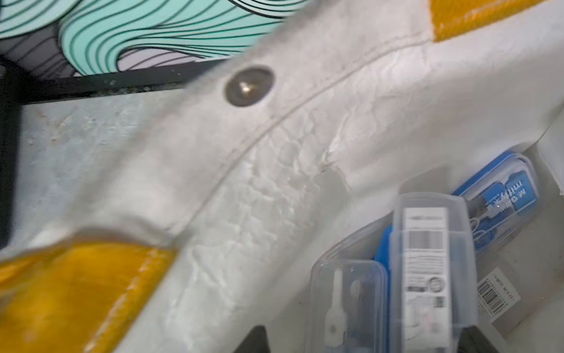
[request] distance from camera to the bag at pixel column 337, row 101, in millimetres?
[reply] Roughly 95mm from the viewpoint.
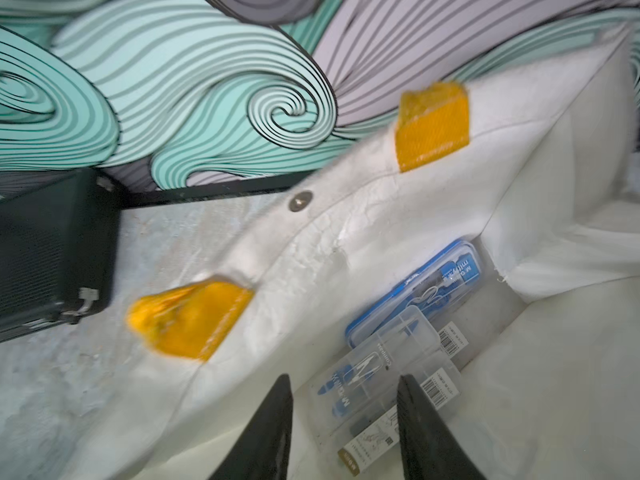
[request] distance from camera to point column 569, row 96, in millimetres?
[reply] Roughly 123mm from the viewpoint.
